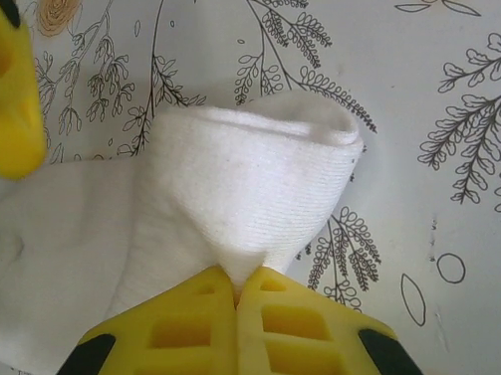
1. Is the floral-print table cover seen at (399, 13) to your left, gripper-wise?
No
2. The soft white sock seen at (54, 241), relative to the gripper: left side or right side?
left
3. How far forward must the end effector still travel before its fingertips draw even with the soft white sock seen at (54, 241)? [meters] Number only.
0.056
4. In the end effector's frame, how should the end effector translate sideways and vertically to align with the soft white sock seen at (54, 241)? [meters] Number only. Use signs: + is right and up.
(-0.074, -0.032)
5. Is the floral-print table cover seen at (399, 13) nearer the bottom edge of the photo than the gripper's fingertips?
No
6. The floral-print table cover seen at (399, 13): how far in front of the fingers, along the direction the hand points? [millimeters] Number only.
37
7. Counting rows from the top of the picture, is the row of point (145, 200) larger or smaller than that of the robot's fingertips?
Smaller
